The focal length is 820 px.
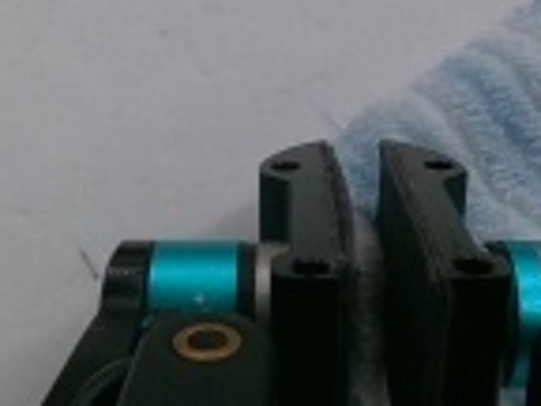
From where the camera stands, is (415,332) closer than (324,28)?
Yes

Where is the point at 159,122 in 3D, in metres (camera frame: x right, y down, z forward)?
(-0.017, -0.013, 0.127)

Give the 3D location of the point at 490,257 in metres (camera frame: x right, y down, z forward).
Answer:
(0.020, 0.005, 0.075)

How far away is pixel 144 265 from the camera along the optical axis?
0.081 metres

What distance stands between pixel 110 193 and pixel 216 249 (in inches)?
1.69

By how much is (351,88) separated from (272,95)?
0.042ft

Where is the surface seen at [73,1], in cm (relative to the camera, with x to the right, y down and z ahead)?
(-3.4, -3.5, 14.0)

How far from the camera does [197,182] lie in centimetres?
12.2

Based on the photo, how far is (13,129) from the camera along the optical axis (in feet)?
0.416

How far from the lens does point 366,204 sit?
0.327 feet

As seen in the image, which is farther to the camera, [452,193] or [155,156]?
[155,156]

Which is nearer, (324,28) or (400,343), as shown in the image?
(400,343)

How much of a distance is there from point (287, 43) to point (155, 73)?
0.073ft

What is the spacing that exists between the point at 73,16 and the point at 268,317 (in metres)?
0.082

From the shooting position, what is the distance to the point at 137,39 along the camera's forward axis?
13.6 centimetres

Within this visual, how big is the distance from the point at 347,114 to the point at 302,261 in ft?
0.182

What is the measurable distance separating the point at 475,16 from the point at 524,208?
0.049m

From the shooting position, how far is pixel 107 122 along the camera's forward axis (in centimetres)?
12.7

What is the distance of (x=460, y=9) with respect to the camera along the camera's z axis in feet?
0.456

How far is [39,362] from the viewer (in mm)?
108

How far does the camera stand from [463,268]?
76 millimetres
